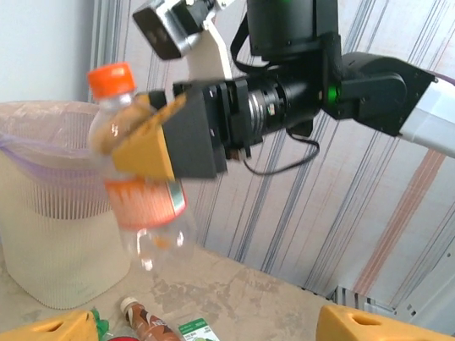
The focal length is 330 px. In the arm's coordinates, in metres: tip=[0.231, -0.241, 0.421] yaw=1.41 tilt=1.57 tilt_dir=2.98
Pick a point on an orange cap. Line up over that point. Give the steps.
Orange cap: pixel (112, 79)
Going straight down, the gripper lands: below the picture
Error right in the picture ≈ -0.071 m
Error up in the picture ≈ 0.170 m
Picture right, in the arm's axes = (cos(yaw), sin(yaw)) = (cos(1.41), sin(1.41)) = (0.160, 0.987)
Picture up, in the arm's axes = (-sin(yaw), cos(yaw)) = (-0.987, 0.160)
Move = error right · picture right + error up · picture up = -0.071 · (0.160, 0.987) + 0.170 · (-0.987, 0.160) = (-0.179, -0.043) m
Target = tip + move = (0.231, -0.241) + (-0.179, -0.043) = (0.052, -0.284) m
Distance to move = √((-0.179)² + (-0.043)²) = 0.184 m
Lined up already (within 0.02 m)? 0.184 ≥ 0.02, so no
